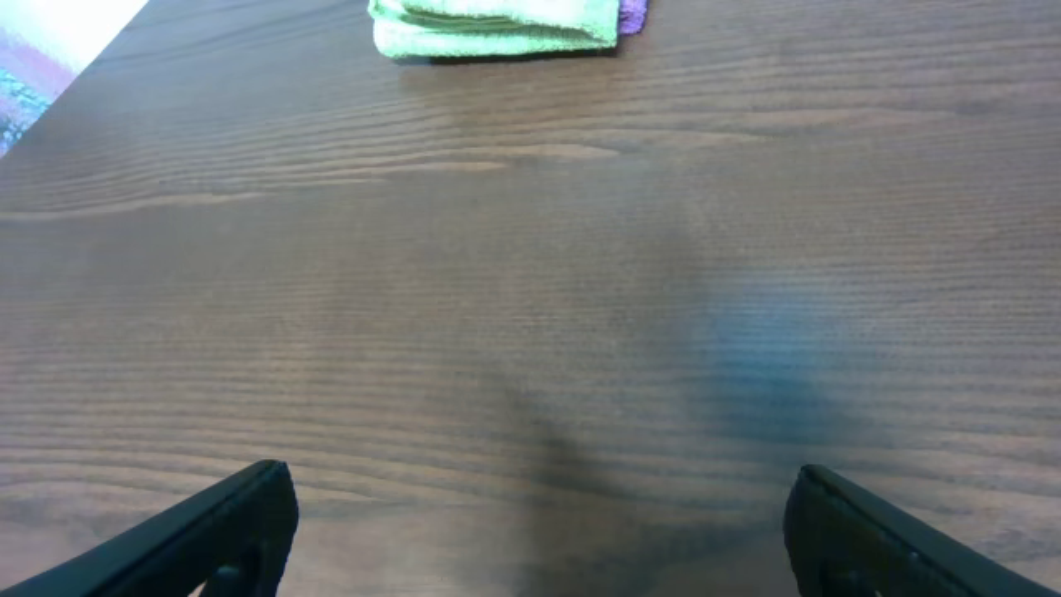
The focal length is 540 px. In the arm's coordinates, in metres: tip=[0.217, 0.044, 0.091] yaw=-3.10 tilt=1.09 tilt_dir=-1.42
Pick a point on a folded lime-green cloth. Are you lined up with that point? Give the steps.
Folded lime-green cloth: at (494, 27)
Where the gripper would land, going straight down: (596, 577)
Error right in the picture ~ -0.040 m
Error up in the picture ~ 0.296 m
Picture right, in the arm's axes = (cos(yaw), sin(yaw)) = (cos(-3.10), sin(-3.10)) = (-0.999, -0.042)
Picture up, in the arm's axes = (-sin(yaw), cos(yaw)) = (0.042, -0.999)
Move = error right * picture right + error up * picture up = -0.040 * (-0.999, -0.042) + 0.296 * (0.042, -0.999) = (0.052, -0.294) m
New position = tip + move = (0.217, 0.044) + (0.052, -0.294) = (0.269, -0.250) m
Distance to move = sqrt(0.052**2 + (-0.294)**2) = 0.299 m
Lined up (within 0.02 m)? 0.299 >= 0.02, so no
